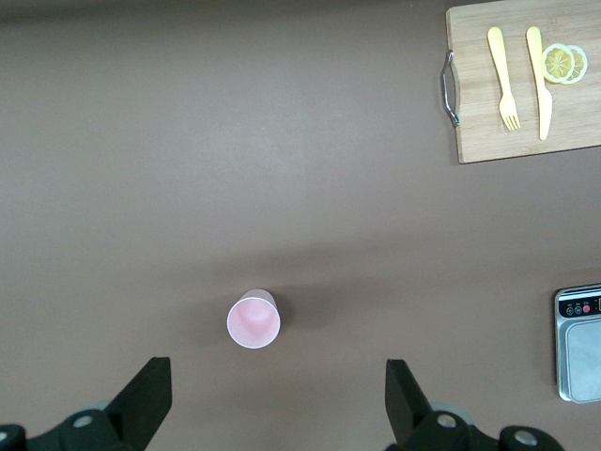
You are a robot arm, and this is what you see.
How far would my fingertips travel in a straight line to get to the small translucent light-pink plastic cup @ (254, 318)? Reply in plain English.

Looks like 44.6 centimeters.

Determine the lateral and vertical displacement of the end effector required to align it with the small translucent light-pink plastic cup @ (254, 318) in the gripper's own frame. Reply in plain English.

Move the gripper 7.1 centimeters left and 12.2 centimeters down.

